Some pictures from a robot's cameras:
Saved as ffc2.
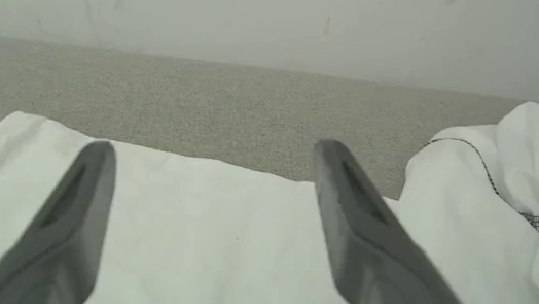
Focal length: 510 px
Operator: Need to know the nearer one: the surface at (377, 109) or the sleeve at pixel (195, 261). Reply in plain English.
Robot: The sleeve at pixel (195, 261), I think.
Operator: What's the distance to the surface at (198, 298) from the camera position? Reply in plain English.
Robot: 0.216 meters.
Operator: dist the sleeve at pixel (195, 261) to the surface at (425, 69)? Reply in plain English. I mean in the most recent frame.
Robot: My estimate is 0.440 meters.
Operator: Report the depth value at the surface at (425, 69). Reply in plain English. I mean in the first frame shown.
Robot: About 0.589 meters from the camera.
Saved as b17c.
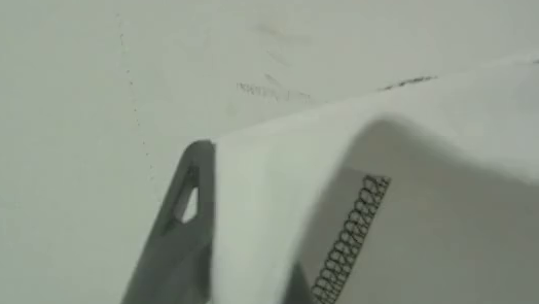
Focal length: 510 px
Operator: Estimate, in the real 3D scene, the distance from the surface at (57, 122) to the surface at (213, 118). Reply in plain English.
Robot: Somewhere around 0.056 meters.
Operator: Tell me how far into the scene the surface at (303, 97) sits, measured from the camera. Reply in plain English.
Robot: Its depth is about 0.196 meters.
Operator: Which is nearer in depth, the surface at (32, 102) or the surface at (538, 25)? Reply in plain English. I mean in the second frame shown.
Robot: The surface at (32, 102).
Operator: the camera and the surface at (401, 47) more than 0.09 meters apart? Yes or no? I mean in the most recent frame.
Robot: Yes.
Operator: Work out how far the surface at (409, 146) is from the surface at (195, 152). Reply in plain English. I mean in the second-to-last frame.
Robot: Roughly 0.140 meters in a straight line.
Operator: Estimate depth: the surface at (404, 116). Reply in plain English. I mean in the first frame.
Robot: 0.372 meters or so.
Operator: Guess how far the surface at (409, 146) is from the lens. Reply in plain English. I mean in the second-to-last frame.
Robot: Maybe 0.338 meters.
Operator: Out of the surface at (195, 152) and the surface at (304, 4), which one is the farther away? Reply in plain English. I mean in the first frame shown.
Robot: That would be the surface at (304, 4).
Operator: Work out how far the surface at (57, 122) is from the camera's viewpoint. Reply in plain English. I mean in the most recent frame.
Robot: Depth: 0.176 meters.
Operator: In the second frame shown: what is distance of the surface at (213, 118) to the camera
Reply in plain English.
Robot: Approximately 0.189 meters.
